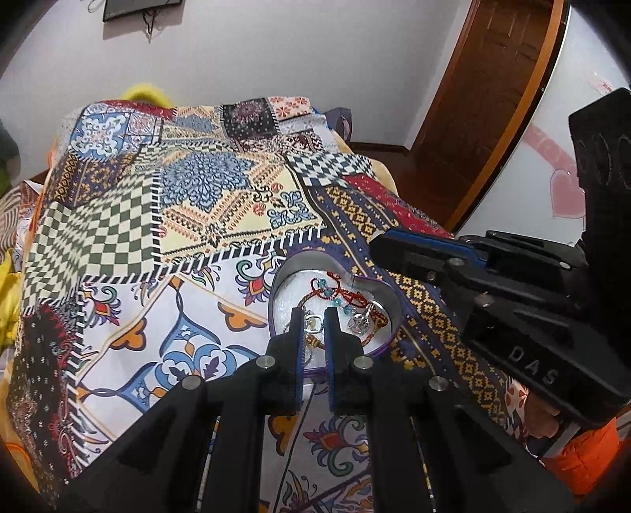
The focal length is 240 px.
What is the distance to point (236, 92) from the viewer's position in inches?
41.84

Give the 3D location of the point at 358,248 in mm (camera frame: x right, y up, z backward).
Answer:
(43, 6, -246)

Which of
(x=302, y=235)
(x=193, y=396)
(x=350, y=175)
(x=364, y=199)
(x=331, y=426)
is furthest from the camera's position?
(x=350, y=175)

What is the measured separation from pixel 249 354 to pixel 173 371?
6.0cm

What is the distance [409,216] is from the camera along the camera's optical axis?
0.303 meters

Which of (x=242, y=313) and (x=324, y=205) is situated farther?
(x=324, y=205)

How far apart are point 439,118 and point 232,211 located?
80.21 inches

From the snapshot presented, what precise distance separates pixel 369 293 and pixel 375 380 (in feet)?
0.393

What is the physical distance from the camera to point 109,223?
0.637 ft

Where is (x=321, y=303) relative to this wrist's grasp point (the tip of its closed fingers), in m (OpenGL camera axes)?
(0.004, -0.002, -0.048)

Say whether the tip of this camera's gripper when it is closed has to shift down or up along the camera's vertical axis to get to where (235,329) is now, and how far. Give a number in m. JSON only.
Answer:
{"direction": "down", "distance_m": 0.023}

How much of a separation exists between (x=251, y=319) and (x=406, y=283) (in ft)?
0.482

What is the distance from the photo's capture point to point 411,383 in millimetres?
68

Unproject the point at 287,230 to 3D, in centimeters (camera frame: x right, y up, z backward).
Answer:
(-3.0, 2.4, -24.3)

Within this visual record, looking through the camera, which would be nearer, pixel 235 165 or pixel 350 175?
pixel 235 165

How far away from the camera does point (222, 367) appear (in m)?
0.150

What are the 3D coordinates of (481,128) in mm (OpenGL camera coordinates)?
(1184, 906, -1267)

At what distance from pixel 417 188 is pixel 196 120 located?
1.665 metres

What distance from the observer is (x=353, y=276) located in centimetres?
18.9

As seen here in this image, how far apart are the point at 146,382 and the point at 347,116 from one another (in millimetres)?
1481

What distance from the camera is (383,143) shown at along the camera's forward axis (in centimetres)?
191.0

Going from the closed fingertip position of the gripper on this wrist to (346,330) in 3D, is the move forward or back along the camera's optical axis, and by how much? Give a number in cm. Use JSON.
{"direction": "forward", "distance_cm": 3.3}

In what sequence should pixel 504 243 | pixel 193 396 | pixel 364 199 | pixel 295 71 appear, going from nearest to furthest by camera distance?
pixel 193 396 < pixel 504 243 < pixel 364 199 < pixel 295 71

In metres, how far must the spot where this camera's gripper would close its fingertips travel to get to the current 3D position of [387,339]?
0.059

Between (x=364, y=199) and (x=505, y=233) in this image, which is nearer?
(x=505, y=233)

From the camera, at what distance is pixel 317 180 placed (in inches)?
12.31

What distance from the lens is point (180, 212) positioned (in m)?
0.220
